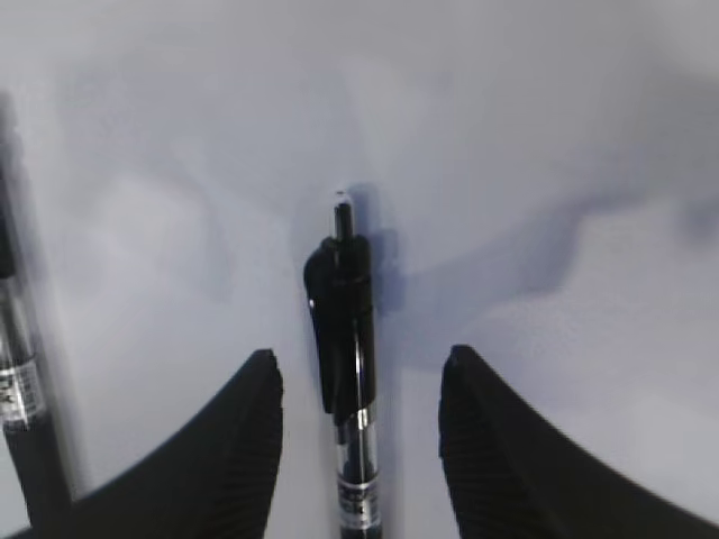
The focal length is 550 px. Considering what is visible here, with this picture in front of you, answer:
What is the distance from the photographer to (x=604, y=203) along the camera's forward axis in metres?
0.125

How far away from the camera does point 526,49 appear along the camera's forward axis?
0.115m

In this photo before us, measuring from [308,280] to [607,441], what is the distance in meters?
0.090

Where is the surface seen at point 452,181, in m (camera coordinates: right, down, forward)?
(0.021, -0.015, 0.125)

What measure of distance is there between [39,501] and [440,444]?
0.393ft

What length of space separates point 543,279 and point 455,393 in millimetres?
44

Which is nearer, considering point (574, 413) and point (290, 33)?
point (290, 33)

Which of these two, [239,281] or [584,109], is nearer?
[584,109]

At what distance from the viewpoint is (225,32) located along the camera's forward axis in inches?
4.65

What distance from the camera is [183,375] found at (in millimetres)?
149

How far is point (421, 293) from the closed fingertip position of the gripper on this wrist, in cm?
2.6

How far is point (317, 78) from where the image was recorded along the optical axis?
4.71 inches

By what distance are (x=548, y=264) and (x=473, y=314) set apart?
22 mm

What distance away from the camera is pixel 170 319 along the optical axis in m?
0.144

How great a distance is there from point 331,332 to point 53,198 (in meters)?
0.075

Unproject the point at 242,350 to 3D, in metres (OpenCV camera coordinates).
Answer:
(-0.031, 0.027, 0.145)

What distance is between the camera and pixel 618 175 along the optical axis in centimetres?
12.2

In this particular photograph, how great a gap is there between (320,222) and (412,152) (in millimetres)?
27

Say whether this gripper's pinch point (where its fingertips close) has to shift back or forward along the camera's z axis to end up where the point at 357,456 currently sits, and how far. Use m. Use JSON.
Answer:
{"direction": "forward", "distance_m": 0.022}

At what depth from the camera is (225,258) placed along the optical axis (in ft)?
0.448

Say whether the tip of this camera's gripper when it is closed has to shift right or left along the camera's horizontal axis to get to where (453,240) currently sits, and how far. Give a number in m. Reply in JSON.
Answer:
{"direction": "right", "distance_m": 0.023}

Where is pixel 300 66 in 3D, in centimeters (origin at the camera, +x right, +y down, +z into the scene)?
(-1.3, -3.9, 11.9)

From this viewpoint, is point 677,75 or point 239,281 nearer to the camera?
point 677,75

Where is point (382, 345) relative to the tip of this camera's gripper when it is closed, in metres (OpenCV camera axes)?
(0.007, 0.000, 0.020)

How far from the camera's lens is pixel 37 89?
125 millimetres
